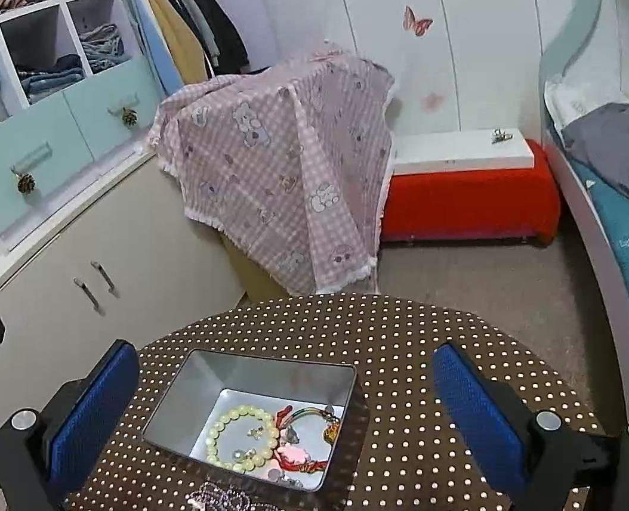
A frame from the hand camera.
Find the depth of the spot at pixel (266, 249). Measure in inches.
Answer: 45.7 inches
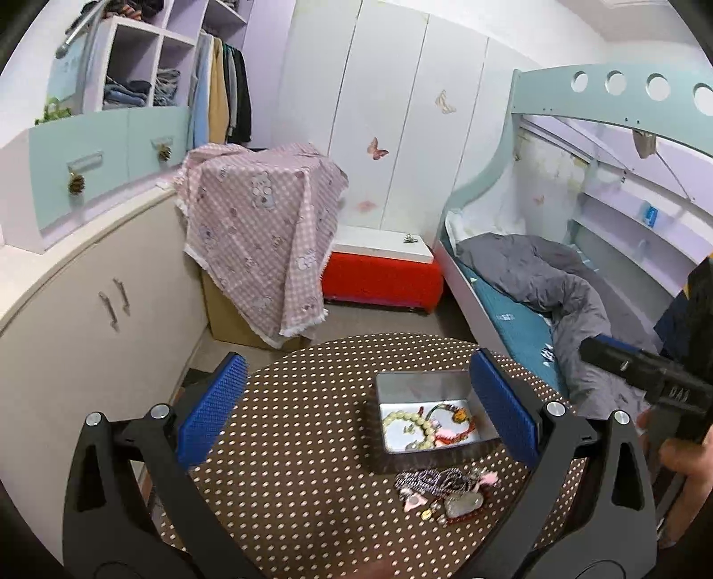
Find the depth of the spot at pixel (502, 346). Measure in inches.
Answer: 36.2 inches
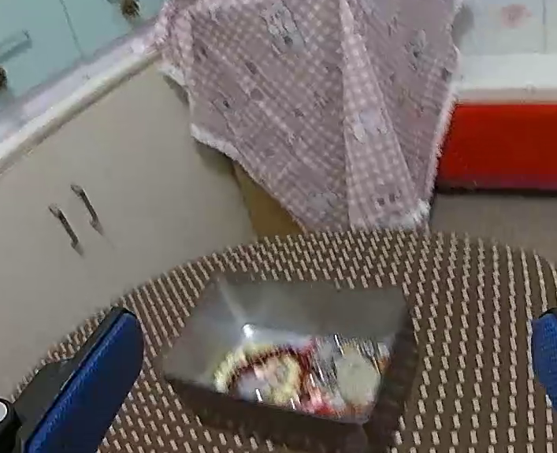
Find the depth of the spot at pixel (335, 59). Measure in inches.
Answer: 37.9 inches
